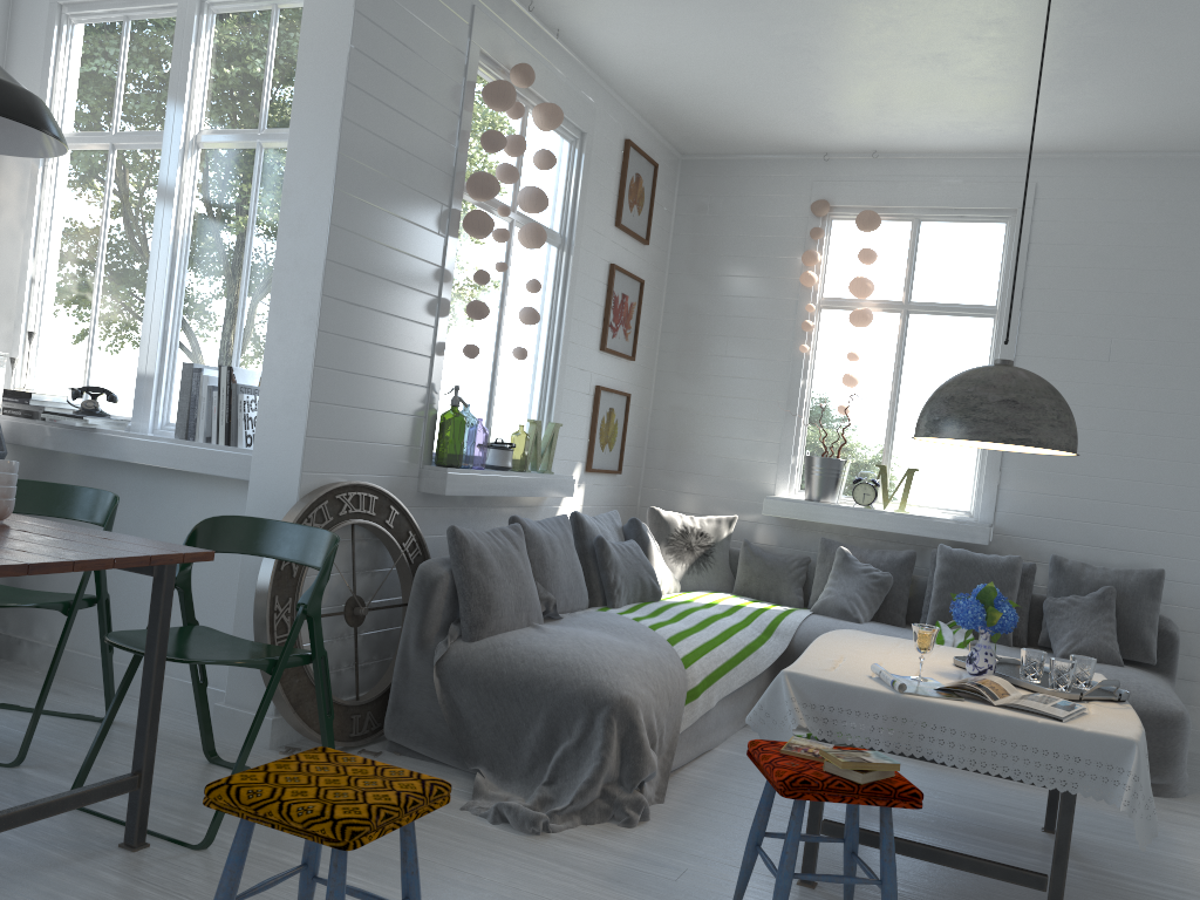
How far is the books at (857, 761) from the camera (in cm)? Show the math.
Edges: (824, 759), (900, 761)
Actual size ~ 21.8 cm
Size in pixels = sqrt((900 - 824)**2 + (761 - 759)**2) = 76 px
Focal length ~ 1040 px
Distance = focal length * actual size / size in pixels = 1040 * 21.8 / 76 = 298.3 cm
